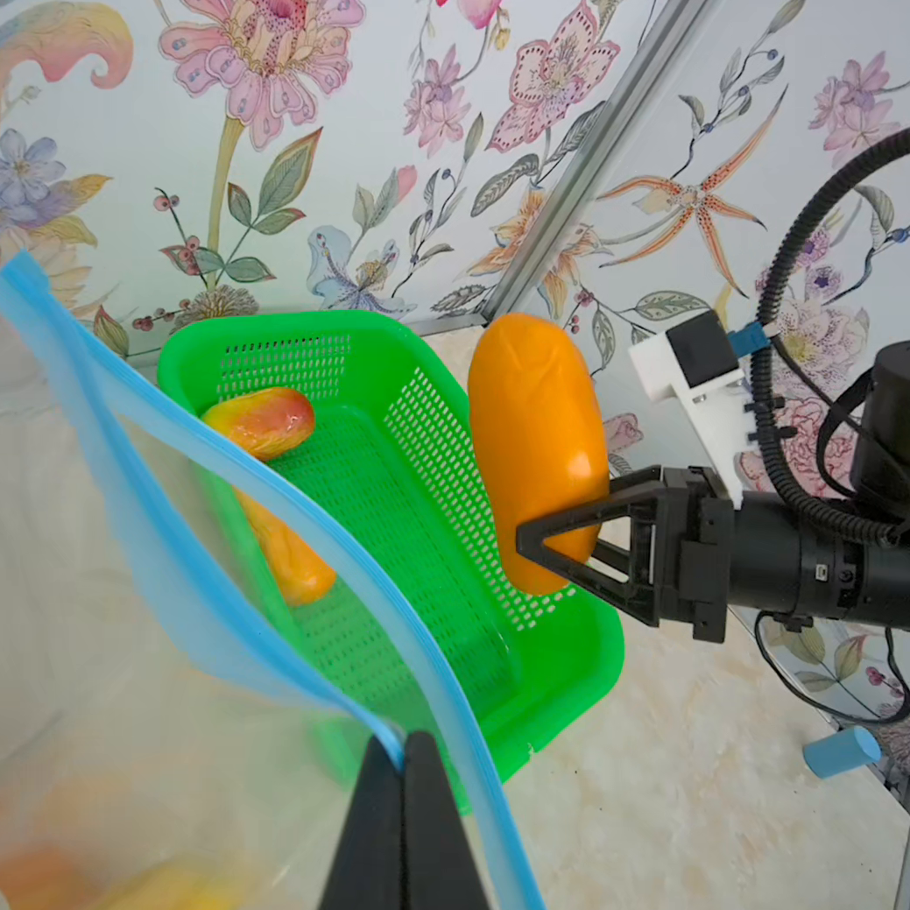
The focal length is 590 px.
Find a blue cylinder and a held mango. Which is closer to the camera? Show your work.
Blue cylinder: pixel (840, 751), depth ~ 56.8 cm
Held mango: pixel (537, 440), depth ~ 31.6 cm
Compare the depths: 31.6 < 56.8
Closer to the camera: held mango
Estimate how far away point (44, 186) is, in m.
0.396
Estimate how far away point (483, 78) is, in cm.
57.3
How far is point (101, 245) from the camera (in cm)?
45.3
